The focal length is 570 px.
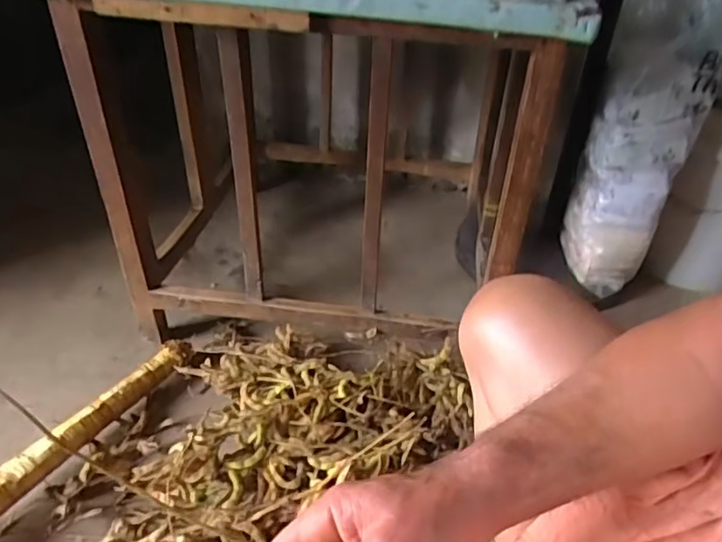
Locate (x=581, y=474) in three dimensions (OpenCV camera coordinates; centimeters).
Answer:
(13.4, 12.4, 34.3)

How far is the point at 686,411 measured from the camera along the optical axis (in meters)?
0.354

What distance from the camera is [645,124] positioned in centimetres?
102.0

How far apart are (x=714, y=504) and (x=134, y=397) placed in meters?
0.796

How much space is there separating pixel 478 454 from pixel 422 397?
0.559 metres

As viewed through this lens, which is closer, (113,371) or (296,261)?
(113,371)

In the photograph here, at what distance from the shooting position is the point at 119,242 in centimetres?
91.4

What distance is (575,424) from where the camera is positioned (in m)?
0.348

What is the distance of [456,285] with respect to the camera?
125.3 centimetres

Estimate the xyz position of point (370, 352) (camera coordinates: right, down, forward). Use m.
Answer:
(0.016, 0.135, 0.945)

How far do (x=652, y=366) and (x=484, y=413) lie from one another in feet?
0.589

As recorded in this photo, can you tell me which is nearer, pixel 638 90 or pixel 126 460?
pixel 126 460

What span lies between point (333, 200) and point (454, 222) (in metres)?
0.345

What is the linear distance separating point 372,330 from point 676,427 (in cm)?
61.8

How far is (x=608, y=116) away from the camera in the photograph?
41.00 inches

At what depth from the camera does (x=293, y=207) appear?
1498 mm

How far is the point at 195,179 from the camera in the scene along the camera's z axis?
4.020 feet

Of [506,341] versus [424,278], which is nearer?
[506,341]

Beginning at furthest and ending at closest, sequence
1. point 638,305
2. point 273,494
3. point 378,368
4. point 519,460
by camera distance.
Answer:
point 638,305
point 378,368
point 273,494
point 519,460

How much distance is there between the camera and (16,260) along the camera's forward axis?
1204 mm

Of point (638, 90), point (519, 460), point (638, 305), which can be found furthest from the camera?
point (638, 305)

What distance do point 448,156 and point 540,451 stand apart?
130.6 centimetres

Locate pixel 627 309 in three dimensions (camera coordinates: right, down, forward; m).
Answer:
(0.578, 0.083, 1.211)
